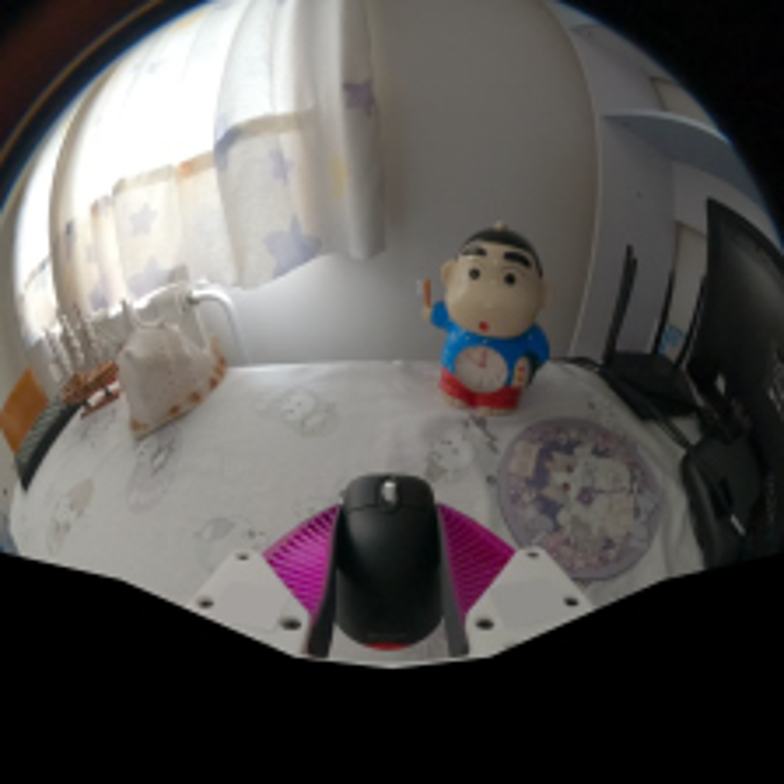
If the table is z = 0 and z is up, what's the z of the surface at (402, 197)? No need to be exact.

0.24 m

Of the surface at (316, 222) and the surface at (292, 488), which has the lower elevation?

the surface at (292, 488)

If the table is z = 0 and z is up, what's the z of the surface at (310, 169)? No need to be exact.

0.31 m

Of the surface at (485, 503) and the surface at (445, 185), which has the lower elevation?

the surface at (485, 503)

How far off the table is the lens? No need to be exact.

0.27 m

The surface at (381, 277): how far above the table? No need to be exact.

0.06 m

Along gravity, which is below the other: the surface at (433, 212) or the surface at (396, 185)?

the surface at (433, 212)

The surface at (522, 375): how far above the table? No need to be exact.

0.07 m

